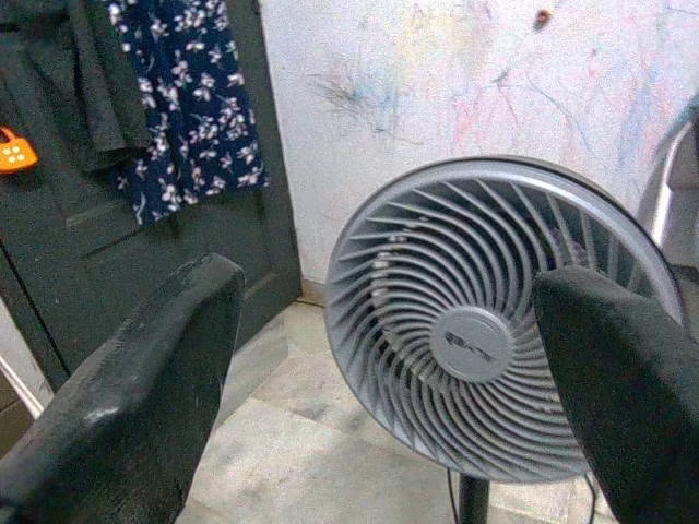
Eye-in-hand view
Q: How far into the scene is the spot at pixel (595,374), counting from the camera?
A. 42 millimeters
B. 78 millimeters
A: B.
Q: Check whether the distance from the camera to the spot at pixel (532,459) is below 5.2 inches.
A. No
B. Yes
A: A.
